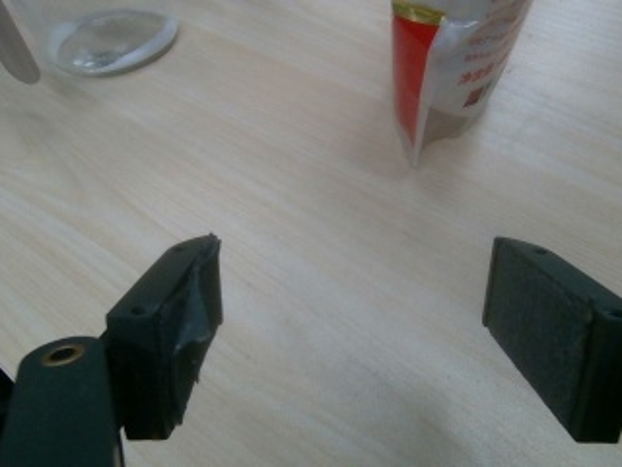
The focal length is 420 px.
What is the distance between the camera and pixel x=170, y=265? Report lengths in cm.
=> 8.1
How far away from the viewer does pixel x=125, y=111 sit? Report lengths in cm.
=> 22.0
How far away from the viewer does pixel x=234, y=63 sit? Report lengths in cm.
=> 24.0
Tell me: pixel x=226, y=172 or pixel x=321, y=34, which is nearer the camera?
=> pixel x=226, y=172
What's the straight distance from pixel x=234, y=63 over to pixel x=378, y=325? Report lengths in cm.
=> 17.2
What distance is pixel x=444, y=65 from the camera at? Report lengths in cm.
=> 14.4
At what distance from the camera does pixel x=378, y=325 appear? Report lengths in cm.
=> 14.6
